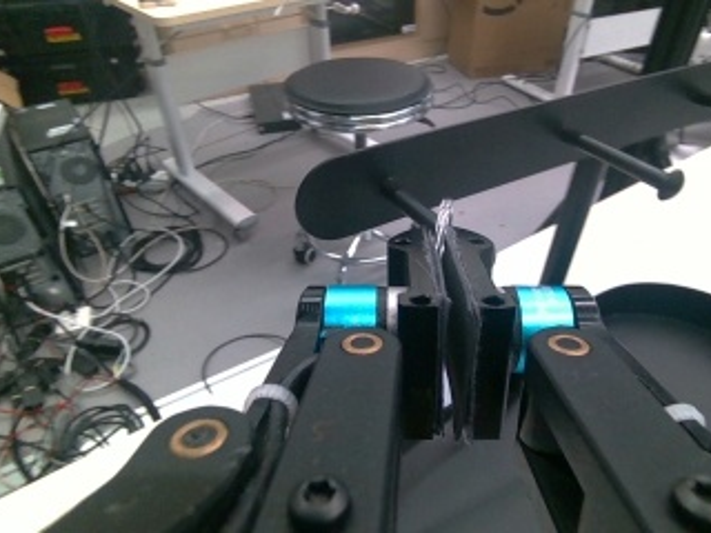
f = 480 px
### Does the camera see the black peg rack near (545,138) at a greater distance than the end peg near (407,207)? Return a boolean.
true

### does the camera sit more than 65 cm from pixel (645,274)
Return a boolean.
false

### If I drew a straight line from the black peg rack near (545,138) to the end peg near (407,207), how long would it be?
6.0 cm

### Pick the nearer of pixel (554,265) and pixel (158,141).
pixel (554,265)

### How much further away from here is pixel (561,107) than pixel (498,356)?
6.4 cm

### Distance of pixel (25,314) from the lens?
117.0 cm

